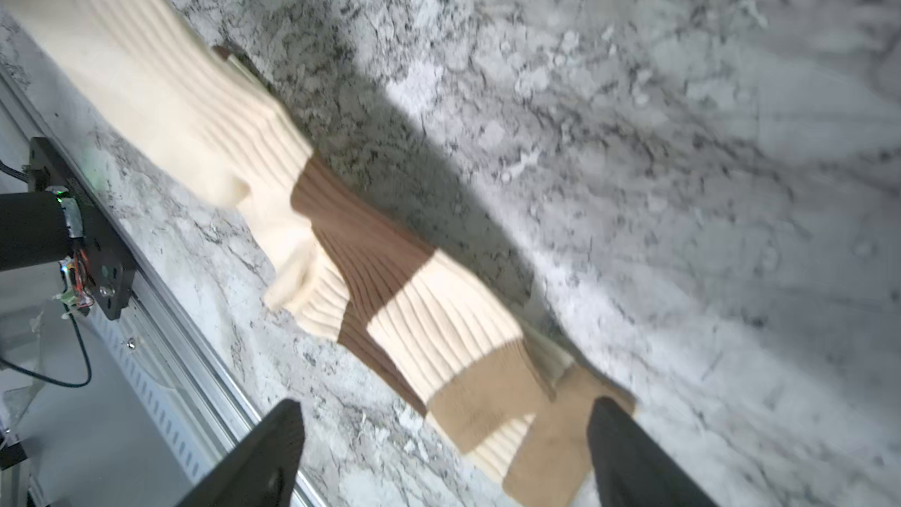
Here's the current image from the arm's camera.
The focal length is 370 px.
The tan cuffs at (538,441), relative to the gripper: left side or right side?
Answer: Right, that's it.
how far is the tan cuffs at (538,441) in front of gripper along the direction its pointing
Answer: Looks like 39 mm.
